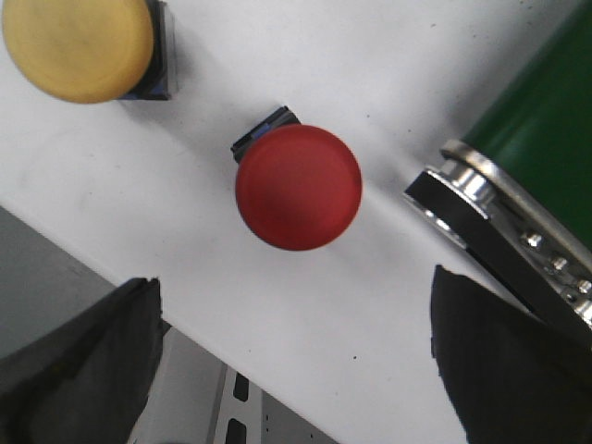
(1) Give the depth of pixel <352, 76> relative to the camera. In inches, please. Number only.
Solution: 8
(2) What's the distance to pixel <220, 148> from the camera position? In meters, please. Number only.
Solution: 0.20
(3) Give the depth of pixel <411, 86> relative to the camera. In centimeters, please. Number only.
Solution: 21
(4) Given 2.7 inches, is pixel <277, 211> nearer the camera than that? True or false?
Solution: false
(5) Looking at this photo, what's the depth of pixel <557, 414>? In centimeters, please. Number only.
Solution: 7
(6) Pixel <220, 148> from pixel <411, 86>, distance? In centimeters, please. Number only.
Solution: 9
